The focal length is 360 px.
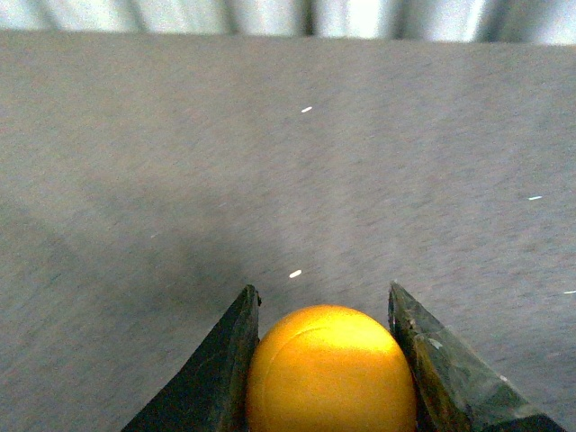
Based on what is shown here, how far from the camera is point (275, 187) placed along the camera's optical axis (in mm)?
354

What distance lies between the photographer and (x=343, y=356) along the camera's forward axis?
7.3 cm

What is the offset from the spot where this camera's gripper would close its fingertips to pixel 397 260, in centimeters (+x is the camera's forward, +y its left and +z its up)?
(19.3, -8.1, -1.1)

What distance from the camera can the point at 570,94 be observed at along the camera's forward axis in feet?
1.33

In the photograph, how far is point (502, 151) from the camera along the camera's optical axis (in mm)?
359

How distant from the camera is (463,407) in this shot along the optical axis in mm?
62

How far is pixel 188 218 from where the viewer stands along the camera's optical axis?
0.34 m

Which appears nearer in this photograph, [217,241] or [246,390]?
[246,390]

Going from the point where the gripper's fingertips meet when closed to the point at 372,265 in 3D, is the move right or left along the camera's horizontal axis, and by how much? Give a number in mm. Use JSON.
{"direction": "right", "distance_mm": 60}

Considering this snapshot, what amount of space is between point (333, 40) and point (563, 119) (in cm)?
30.5

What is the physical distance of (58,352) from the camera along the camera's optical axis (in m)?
0.27

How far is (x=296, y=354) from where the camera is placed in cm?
7.5

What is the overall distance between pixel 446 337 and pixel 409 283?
21.9cm

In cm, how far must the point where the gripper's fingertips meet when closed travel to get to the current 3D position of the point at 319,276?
19.3

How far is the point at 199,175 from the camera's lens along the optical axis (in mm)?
373

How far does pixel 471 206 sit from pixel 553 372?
0.467ft

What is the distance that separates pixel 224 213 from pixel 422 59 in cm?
33.9

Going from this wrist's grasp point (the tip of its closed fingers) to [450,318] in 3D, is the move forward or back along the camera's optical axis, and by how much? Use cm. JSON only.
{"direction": "forward", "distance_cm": 16.1}

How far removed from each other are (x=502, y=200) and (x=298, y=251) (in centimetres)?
19.1

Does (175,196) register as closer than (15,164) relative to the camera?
Yes

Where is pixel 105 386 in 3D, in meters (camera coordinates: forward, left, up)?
(0.255, 0.130, -0.118)

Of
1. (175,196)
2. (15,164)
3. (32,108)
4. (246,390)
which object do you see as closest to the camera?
(246,390)

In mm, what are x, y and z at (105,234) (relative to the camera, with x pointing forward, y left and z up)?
(339, 173, -12)

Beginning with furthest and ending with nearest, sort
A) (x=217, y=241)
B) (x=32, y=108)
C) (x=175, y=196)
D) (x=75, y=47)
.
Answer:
(x=75, y=47), (x=32, y=108), (x=175, y=196), (x=217, y=241)

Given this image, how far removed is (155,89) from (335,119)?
24.9cm

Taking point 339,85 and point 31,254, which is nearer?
point 31,254

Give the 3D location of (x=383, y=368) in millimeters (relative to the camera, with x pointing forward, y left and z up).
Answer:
(73, -20, -30)
